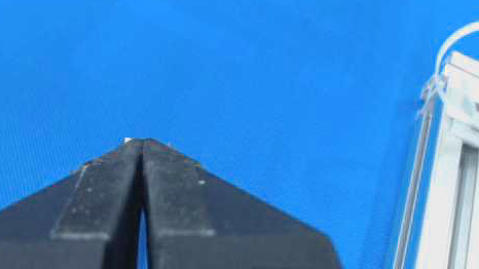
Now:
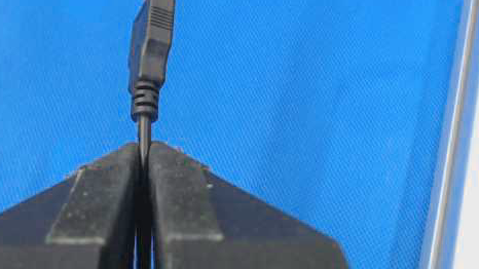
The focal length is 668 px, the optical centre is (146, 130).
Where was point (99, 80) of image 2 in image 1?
[95, 124]
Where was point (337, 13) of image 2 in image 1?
[309, 113]
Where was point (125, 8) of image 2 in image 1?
[126, 72]
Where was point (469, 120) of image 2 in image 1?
[419, 213]
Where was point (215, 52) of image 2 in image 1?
[201, 122]
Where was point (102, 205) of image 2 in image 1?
on the gripper
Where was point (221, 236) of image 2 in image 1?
on the gripper
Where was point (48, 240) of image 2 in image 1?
on the gripper
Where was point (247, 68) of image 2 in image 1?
[228, 140]
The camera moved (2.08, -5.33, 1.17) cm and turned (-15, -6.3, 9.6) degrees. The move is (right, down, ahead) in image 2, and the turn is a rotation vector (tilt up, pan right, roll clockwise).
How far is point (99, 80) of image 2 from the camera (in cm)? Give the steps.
In image 1: (95, 124)
Lens distortion: small
With the camera's turn undone = (95, 124) rotated by (15, 6.3, -9.6) degrees = (153, -52)
Disparity in y = -52 - 80 = -132 px
Pixels from centre = -52 - 130 = -182 px
Depth = (focal length * move down - pixels from centre * move ahead) / disparity = (668 * (-5.33) - (-182) * 1.17) / (-132) = (-3560.44 - (-212.94)) / (-132) = -3347.5 / (-132) = 25.4 cm
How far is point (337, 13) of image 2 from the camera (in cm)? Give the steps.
In image 1: (309, 113)
Lens distortion: small
With the camera's turn undone = (309, 113) rotated by (15, 6.3, -9.6) degrees = (378, -107)
Disparity in y = -107 - 13 = -120 px
Pixels from centre = -107 - 130 = -237 px
Depth = (focal length * move down - pixels from centre * move ahead) / disparity = (668 * (-5.33) - (-237) * 1.17) / (-120) = (-3560.44 - (-277.29)) / (-120) = -3283.15 / (-120) = 27.4 cm
